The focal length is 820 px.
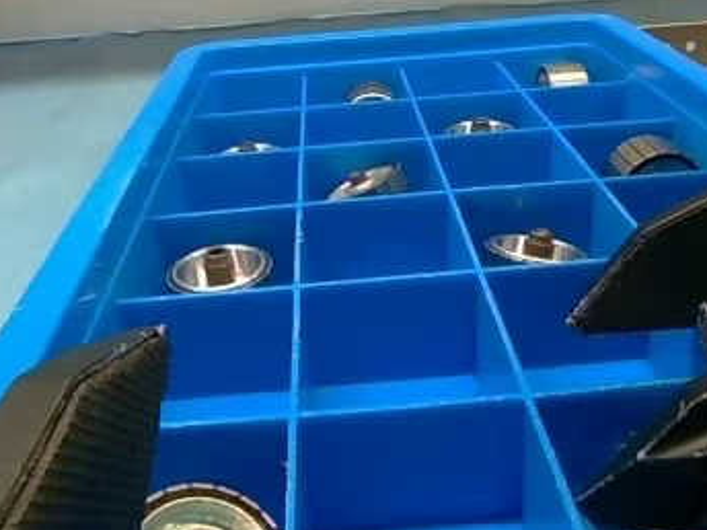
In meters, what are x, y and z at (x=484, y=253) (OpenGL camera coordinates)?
(0.044, 0.004, -0.271)

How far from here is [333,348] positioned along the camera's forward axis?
0.23 metres

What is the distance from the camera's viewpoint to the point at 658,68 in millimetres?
340

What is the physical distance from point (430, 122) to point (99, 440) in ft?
1.01

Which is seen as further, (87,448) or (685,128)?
(685,128)

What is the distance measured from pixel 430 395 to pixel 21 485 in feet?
0.56

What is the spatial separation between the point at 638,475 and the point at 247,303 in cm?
11.4

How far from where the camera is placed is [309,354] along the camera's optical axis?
0.759ft

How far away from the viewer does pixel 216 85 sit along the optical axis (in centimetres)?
42.4

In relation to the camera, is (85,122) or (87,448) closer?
(87,448)

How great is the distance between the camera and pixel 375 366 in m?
0.23

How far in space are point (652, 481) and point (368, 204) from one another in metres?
0.14

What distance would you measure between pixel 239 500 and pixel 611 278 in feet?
0.32

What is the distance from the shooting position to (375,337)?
0.23 m

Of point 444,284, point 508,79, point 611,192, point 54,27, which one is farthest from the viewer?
point 54,27

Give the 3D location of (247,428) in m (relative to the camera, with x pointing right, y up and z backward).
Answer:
(-0.023, -0.035, -0.178)

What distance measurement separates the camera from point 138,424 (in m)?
0.09

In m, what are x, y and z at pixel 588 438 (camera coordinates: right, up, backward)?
(0.051, -0.037, -0.175)

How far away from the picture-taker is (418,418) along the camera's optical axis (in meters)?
0.18

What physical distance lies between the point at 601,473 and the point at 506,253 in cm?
10.4

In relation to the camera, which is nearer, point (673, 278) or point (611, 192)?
point (673, 278)

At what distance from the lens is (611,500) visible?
0.16m

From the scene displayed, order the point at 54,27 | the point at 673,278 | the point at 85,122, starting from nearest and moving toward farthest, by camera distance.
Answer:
the point at 673,278 → the point at 85,122 → the point at 54,27
